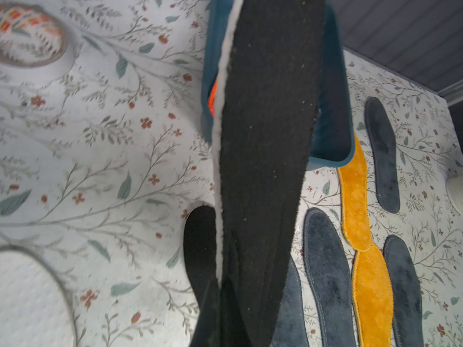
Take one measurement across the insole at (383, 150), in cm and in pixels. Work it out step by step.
Physical size ≈ 25.6 cm
Opposite edges: (375, 97), (393, 213)
Size in pixels = √((393 - 375)² + (213 - 97)²) = 117 px
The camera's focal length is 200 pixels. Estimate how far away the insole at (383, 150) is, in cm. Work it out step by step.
Distance = focal length × physical size / size in pixels = 200 × 25.6 / 117 = 43.8 cm
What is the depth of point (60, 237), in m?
0.216
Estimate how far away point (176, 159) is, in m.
0.281
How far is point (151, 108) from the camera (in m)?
0.289
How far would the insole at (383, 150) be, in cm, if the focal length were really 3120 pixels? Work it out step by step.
Distance = focal length × physical size / size in pixels = 3120 × 25.6 / 117 = 682.7 cm
